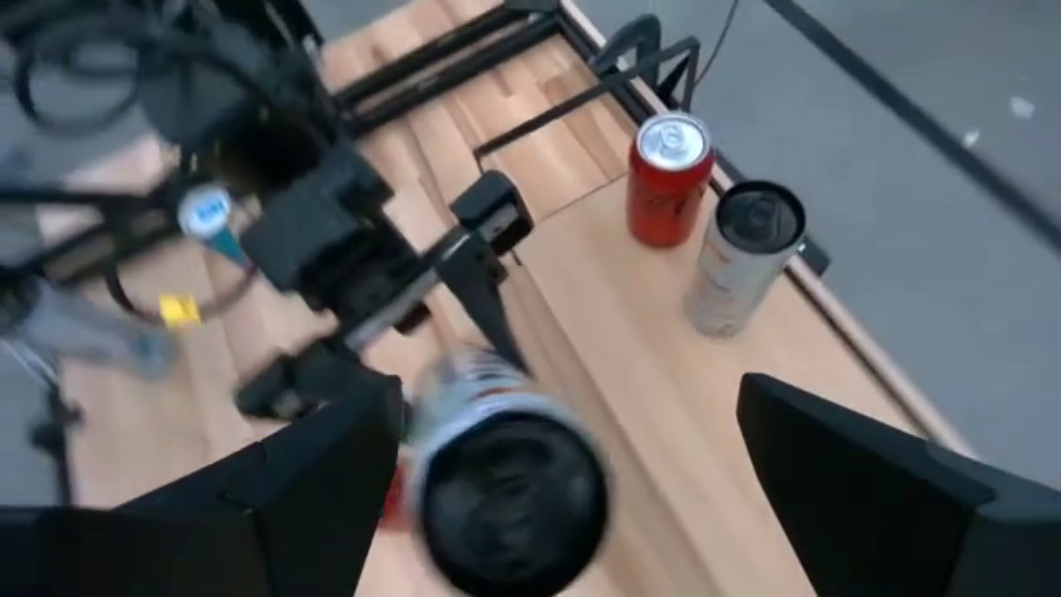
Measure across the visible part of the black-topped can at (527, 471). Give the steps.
Physical size ≈ 5.2 cm
Endpoints: (410, 471), (604, 471)
Size in the image = 604 - 410 = 194 px
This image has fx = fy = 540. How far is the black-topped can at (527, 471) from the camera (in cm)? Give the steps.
Depth = focal length × physical size / size in the image = 540 × 5.2 / 194 = 14.5 cm
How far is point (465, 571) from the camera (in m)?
0.140
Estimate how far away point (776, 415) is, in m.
0.094
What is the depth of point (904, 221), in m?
1.438
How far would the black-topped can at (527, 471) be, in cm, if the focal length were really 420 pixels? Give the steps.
Depth = focal length × physical size / size in the image = 420 × 5.2 / 194 = 11.3 cm
